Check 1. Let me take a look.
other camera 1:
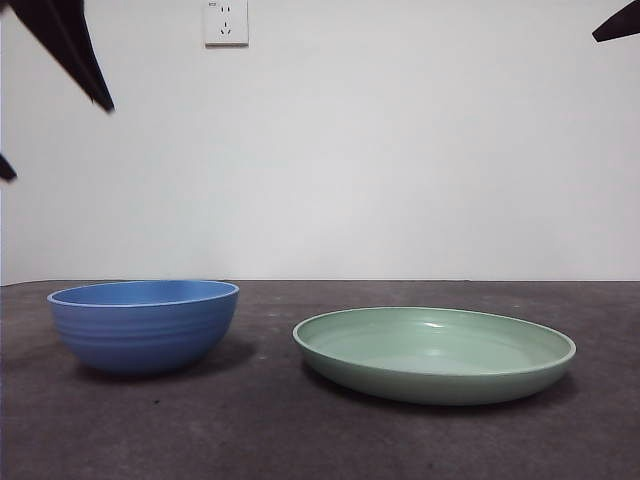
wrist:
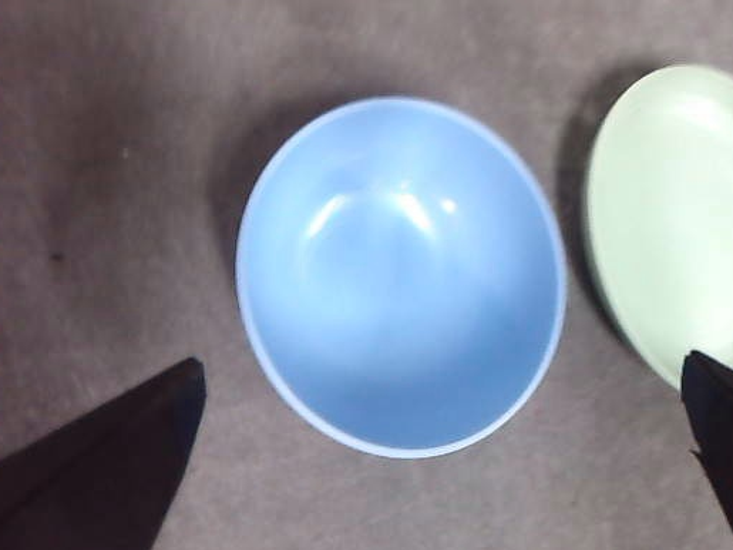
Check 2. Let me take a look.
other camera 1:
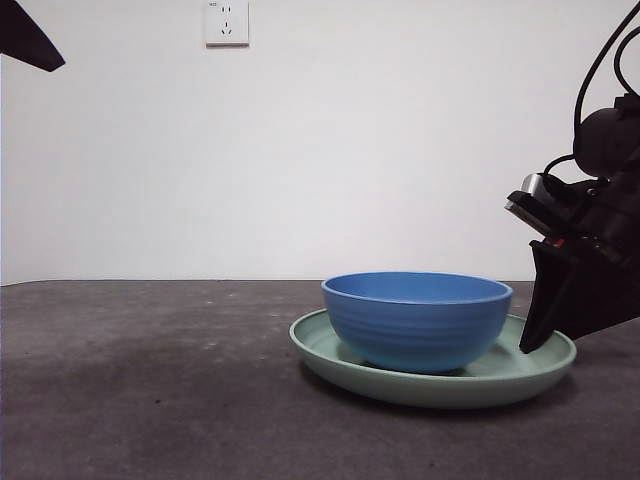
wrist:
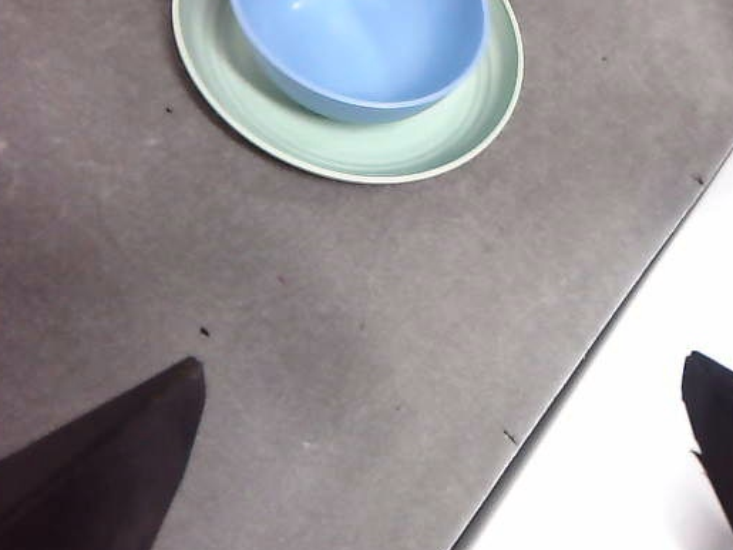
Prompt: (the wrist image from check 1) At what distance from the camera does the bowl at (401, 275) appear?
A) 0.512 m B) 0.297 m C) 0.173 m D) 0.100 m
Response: B

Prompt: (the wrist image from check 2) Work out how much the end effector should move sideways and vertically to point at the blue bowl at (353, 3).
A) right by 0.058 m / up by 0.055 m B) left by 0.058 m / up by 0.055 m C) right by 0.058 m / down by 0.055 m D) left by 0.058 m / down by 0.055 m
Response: B

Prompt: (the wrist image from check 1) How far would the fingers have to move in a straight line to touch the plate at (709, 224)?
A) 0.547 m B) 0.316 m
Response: B

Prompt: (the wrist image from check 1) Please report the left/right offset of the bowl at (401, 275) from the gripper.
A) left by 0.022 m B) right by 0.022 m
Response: A

